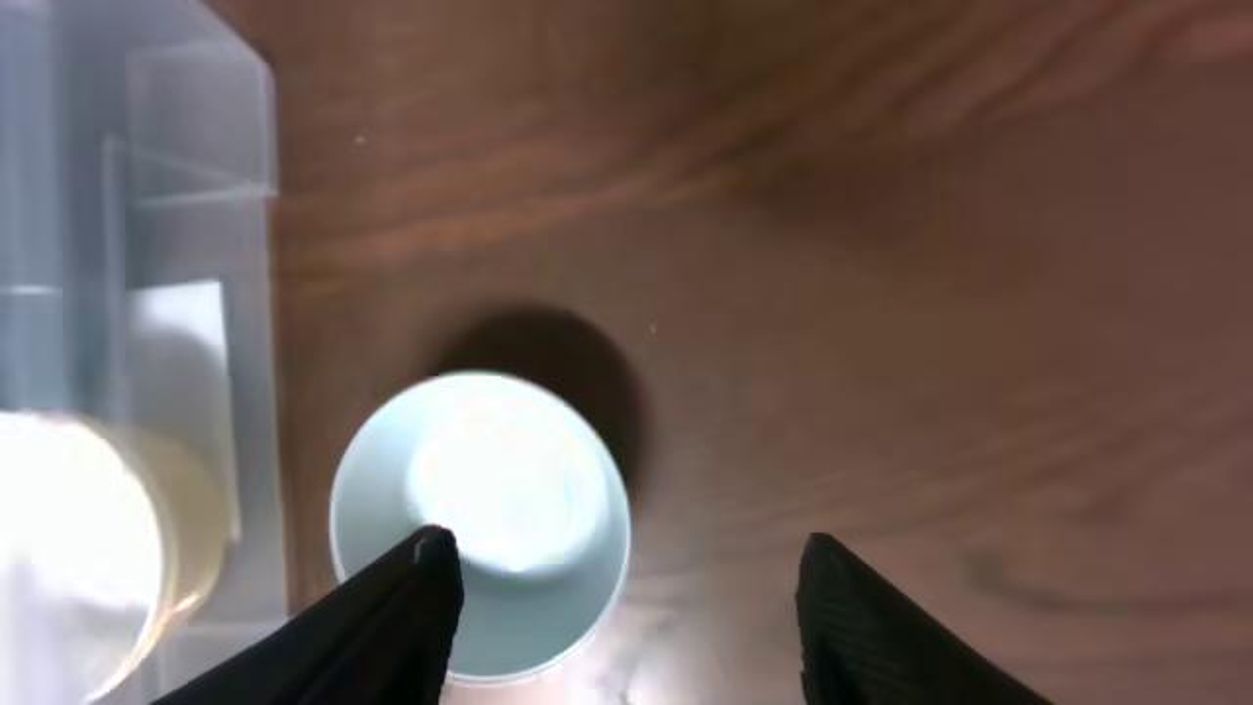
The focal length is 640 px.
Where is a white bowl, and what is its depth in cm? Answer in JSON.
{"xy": [476, 459], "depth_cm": 29.2}
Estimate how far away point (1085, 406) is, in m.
0.27
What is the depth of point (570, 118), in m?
0.29
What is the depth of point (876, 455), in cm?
27.4
